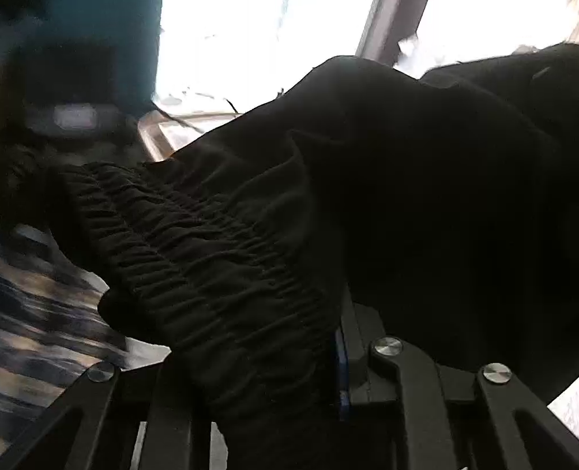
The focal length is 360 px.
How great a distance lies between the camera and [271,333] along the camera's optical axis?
0.079 meters

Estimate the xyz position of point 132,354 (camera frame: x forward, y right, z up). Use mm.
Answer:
(244, -118, -95)

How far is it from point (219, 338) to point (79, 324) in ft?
0.714

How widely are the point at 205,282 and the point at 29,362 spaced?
7.64 inches

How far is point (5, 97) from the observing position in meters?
0.226

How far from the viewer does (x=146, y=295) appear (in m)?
0.075

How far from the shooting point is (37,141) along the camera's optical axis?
243mm

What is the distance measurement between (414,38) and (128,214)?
530mm

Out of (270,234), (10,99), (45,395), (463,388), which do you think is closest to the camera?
(463,388)

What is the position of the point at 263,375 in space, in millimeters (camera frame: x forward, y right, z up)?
(74, -6, -31)

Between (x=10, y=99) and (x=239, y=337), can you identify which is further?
(x=10, y=99)

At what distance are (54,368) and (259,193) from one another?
191 mm

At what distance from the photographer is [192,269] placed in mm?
81

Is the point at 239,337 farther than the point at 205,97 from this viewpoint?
No

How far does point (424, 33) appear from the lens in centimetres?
47.4

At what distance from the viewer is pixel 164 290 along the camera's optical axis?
7.7 cm

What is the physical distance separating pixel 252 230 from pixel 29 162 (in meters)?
0.263

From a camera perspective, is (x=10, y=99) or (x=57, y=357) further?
(x=10, y=99)

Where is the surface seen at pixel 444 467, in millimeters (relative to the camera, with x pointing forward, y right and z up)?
(45, 24, -39)

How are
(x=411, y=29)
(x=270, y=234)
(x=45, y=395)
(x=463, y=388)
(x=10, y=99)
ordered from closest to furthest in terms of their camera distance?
(x=463, y=388) → (x=270, y=234) → (x=45, y=395) → (x=10, y=99) → (x=411, y=29)

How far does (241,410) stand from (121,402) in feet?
0.091

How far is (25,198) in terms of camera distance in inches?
9.71

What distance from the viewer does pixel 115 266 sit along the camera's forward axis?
0.261 ft
